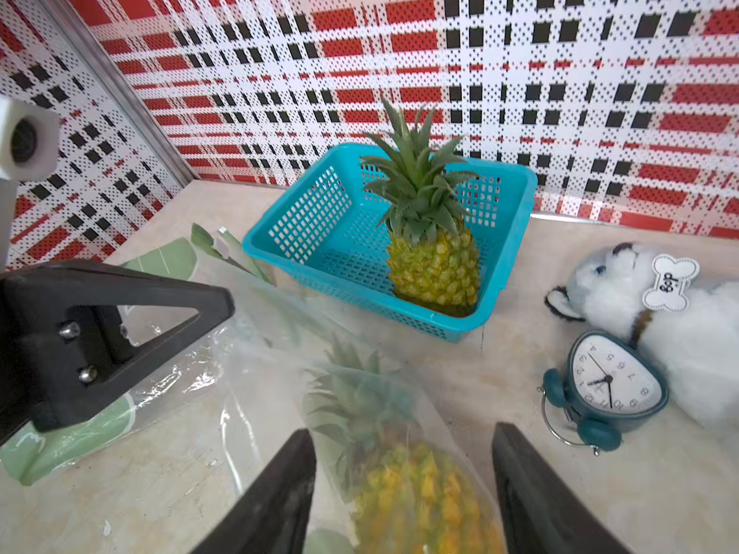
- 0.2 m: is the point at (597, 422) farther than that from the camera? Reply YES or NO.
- YES.
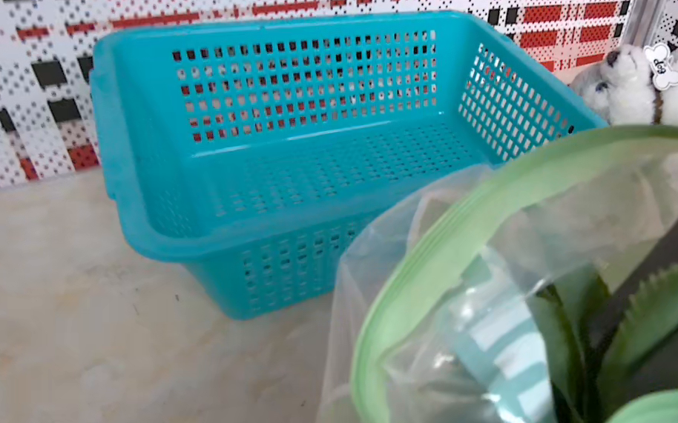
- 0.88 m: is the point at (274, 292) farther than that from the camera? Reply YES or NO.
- NO.
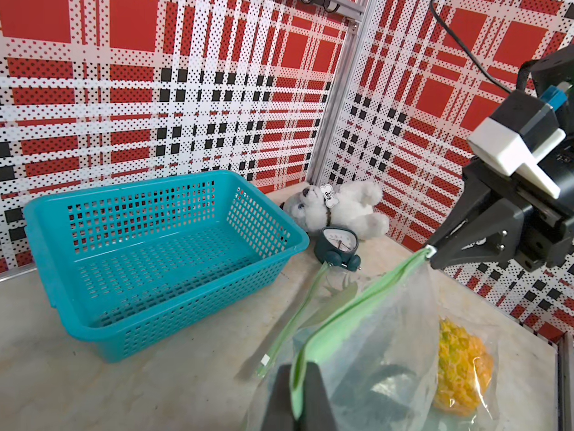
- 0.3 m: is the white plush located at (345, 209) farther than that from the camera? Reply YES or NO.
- YES.
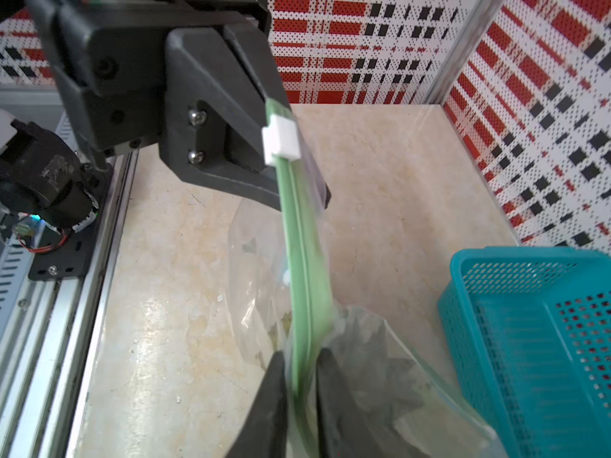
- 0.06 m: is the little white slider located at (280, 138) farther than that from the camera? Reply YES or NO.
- YES.
